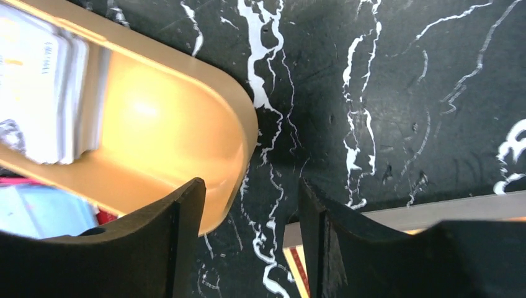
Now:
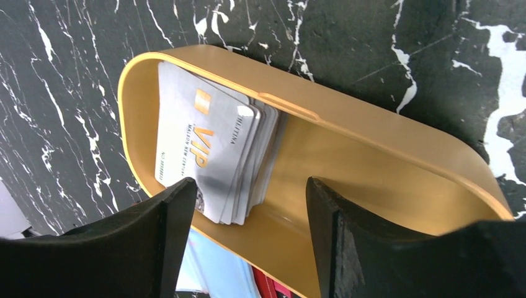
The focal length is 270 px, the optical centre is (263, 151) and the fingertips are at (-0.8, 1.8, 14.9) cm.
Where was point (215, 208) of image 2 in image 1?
[36, 146]
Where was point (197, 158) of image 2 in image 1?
[9, 90]
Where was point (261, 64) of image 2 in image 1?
[77, 7]
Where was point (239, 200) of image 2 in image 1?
[63, 136]
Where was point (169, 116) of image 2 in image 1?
out of view
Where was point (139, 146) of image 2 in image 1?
out of view
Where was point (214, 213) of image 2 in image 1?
[37, 151]
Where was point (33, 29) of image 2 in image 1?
out of view
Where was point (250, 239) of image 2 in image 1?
[82, 177]
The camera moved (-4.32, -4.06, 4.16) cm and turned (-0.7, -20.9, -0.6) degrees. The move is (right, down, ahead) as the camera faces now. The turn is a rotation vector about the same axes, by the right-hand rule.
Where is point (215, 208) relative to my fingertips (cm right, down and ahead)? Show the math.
Match in image 1: (36, 146)
Lens distortion: small
Corrected for the turn = (36, 146) rotated by (0.7, 20.9, 0.6) degrees = (169, 142)
Disparity in y = 142 - 208 = -66 px
Pixels from centre = 142 - 151 = -9 px
Depth = (focal length * move down - pixels from centre * move ahead) / disparity = (270 * (-4.06) - (-9) * 4.16) / (-66) = (-1096.2 - (-37.44)) / (-66) = -1058.76 / (-66) = 16.0 cm
Right of the camera = (x - centre x) * depth / focal length = (215 - 263) * 16.0 / 270 = -2.8 cm
Down from the camera = (y - centre y) * depth / focal length = (208 - 151) * 16.0 / 270 = 3.4 cm
From the fingertips = (right, down, depth) - fingertips = (-2.8, 3.4, 16.0) - (-0.8, 1.8, 14.9) = (-2.0, 1.6, 1.1) cm
If I closed now, would that point be between the fingertips? no
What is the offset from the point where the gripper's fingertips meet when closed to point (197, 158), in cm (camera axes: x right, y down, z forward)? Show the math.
Match in image 1: (9, 90)
Lens distortion: small
Corrected for the turn = (9, 90) rotated by (0.7, 20.9, 0.6) degrees = (152, 98)
Disparity in y = 98 - 158 = -60 px
Pixels from centre = 98 - 151 = -53 px
Depth = (focal length * move down - pixels from centre * move ahead) / disparity = (270 * (-4.06) - (-53) * 4.16) / (-60) = (-1096.2 - (-220.48)) / (-60) = -875.72 / (-60) = 14.6 cm
Right of the camera = (x - centre x) * depth / focal length = (197 - 263) * 14.6 / 270 = -3.6 cm
Down from the camera = (y - centre y) * depth / focal length = (158 - 151) * 14.6 / 270 = 0.4 cm
From the fingertips = (right, down, depth) - fingertips = (-3.6, 0.4, 14.6) - (-0.8, 1.8, 14.9) = (-2.8, -1.4, -0.3) cm
If I closed now, would that point be between the fingertips? maybe
